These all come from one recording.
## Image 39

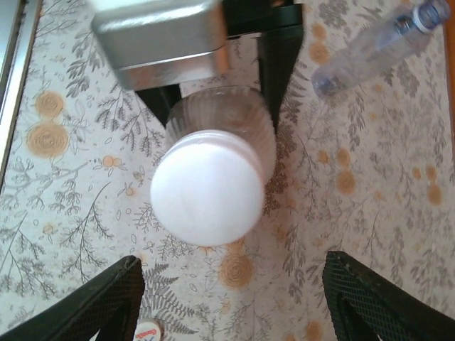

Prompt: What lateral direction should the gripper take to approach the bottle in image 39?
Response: Right.

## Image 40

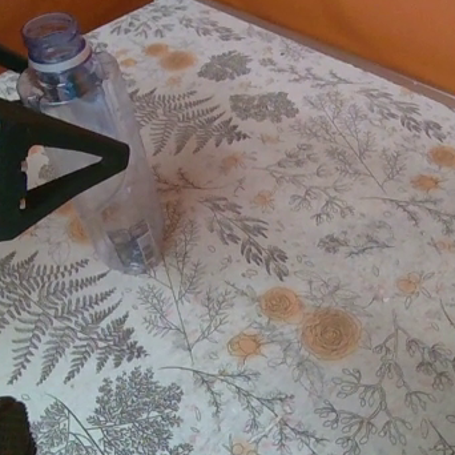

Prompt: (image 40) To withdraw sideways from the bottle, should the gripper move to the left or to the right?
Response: Right.

